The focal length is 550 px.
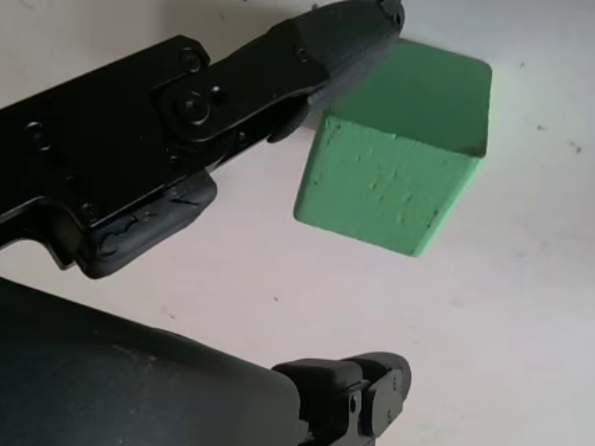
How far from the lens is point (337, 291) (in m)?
0.312

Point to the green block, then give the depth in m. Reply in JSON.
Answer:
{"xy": [394, 147], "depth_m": 0.162}

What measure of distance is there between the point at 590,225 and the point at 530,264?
34 millimetres

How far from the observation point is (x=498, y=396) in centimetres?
35.7

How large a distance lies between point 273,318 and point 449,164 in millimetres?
220

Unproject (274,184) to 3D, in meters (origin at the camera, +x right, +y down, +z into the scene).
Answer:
(-0.011, -0.018, 0.255)

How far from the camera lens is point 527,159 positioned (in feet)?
0.690

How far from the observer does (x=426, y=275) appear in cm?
28.1

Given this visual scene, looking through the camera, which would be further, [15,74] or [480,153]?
[15,74]

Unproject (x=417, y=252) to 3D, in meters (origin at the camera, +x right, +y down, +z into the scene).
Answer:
(0.041, 0.010, 0.190)

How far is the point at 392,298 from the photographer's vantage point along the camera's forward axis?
0.994ft

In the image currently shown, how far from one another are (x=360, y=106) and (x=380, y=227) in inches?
1.72

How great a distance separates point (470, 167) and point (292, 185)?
106mm

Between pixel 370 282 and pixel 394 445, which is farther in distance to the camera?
pixel 394 445

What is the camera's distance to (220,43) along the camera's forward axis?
0.666 ft

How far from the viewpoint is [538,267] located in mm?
255

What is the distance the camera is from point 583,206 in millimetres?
222
